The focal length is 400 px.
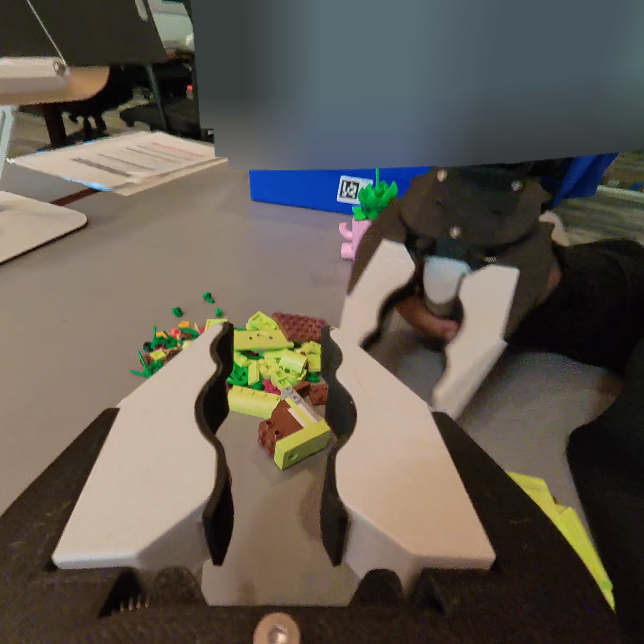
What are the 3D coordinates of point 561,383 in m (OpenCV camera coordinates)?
(0.176, 0.050, 0.315)

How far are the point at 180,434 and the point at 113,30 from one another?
1.483 feet

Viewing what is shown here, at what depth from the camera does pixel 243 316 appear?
32.7cm

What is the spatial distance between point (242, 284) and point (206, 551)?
12.39 inches

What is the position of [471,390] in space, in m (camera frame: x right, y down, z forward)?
(0.071, 0.036, 0.200)

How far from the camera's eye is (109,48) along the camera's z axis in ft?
1.246

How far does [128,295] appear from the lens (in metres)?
0.326

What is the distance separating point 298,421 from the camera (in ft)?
0.721

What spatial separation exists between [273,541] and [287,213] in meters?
0.425

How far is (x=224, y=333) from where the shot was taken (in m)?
0.122

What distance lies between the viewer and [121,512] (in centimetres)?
6.3

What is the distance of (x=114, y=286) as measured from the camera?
1.095 feet

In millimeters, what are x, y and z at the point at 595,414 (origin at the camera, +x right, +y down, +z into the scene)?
(187, 68, 292)

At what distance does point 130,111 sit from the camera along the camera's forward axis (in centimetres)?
217.1

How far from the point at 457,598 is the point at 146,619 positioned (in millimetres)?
44

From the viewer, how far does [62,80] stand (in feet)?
1.084
